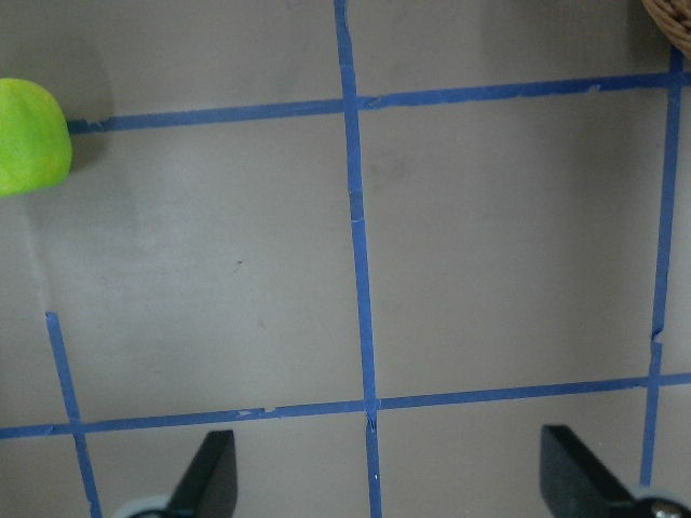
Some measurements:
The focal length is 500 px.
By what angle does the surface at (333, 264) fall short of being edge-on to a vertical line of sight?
90 deg.

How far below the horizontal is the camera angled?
76 deg.

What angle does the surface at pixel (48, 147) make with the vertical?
15 deg.

